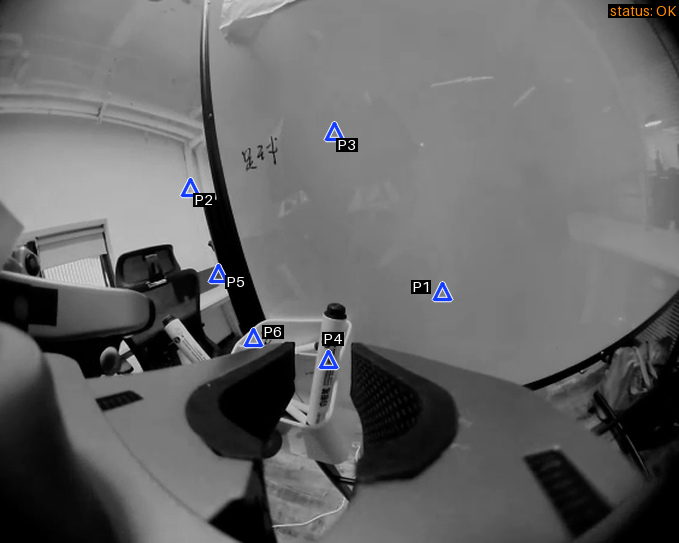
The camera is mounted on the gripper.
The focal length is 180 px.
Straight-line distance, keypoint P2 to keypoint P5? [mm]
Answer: 1227 millimeters
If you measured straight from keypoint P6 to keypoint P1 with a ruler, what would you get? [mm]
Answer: 207 millimeters
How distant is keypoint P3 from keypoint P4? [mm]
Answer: 179 millimeters
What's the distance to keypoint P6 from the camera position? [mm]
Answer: 194 millimeters
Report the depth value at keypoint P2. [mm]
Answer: 1780 millimeters
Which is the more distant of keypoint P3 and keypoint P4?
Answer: keypoint P3
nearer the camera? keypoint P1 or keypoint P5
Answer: keypoint P1
